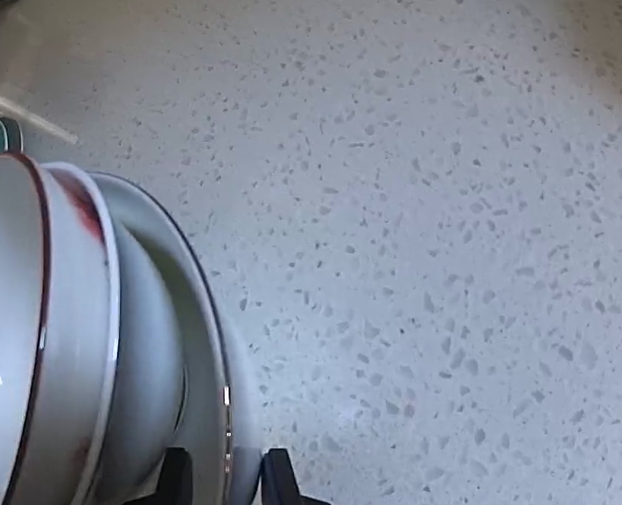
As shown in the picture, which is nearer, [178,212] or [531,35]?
[531,35]

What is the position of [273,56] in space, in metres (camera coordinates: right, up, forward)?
(-0.013, 0.087, 0.193)

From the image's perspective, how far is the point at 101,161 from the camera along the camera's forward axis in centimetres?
22.1

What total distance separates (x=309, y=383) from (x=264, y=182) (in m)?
0.075

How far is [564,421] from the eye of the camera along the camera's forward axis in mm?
104

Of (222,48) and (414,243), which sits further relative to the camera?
(222,48)

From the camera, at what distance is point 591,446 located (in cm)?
9.9

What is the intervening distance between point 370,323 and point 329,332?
1.3cm

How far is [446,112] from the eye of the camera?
0.490 feet

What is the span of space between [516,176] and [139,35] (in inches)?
9.04

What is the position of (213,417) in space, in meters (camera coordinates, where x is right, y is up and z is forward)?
(-0.022, -0.038, 0.100)

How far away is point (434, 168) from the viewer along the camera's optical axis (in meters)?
0.145

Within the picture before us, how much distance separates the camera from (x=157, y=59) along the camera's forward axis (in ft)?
0.758

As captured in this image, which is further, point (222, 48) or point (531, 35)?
point (222, 48)

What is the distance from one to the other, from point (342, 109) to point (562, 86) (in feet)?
0.263

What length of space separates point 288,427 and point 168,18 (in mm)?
234

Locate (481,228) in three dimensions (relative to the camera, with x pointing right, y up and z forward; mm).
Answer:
(51, 9, 132)

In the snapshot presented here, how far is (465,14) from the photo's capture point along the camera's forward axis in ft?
0.524

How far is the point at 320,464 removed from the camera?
0.126 m

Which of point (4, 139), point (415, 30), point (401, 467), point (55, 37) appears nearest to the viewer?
point (401, 467)

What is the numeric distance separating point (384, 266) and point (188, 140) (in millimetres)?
107

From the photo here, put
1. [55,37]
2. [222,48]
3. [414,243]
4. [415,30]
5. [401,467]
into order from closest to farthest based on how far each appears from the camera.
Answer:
[401,467], [414,243], [415,30], [222,48], [55,37]

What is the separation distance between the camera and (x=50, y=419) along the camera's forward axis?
0.073m
